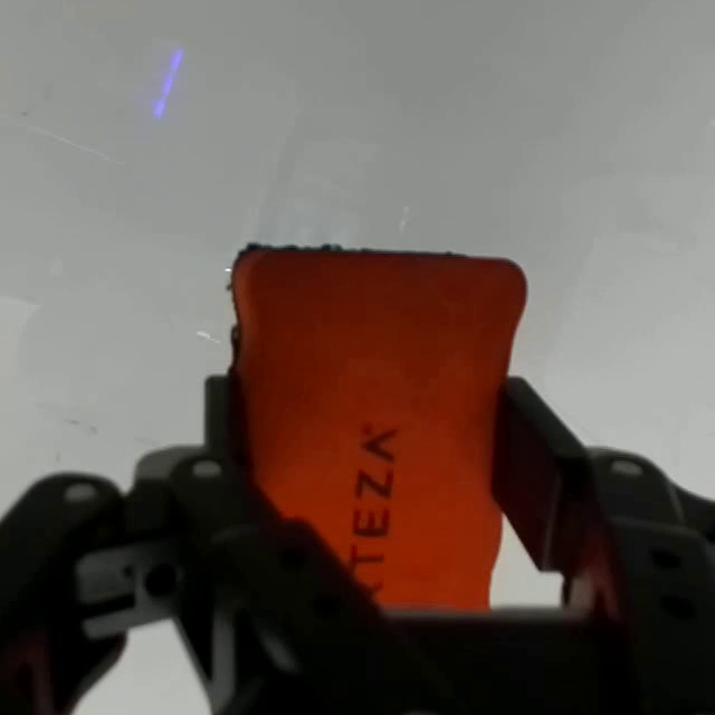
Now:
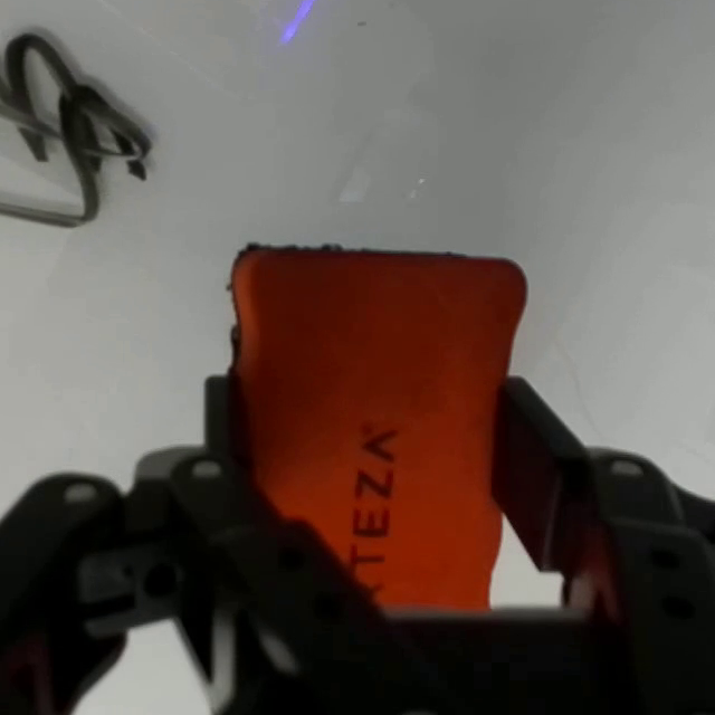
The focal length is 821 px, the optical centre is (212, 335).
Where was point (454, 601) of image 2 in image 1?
on the gripper
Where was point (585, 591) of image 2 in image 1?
on the gripper
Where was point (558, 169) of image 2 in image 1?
[221, 195]
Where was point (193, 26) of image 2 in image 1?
out of view
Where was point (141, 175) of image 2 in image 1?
out of view
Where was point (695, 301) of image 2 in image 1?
hidden
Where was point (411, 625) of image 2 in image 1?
on the gripper
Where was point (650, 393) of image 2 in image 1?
hidden
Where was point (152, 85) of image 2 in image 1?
out of view
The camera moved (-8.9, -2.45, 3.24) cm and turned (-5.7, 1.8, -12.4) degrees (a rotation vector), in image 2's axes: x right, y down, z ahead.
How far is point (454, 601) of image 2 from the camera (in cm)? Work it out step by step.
Match in image 1: it moves with the camera, so can't triangulate
Depth ≈ 15.8 cm
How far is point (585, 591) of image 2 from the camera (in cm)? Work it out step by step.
Match in image 1: it moves with the camera, so can't triangulate
Depth ≈ 10.6 cm
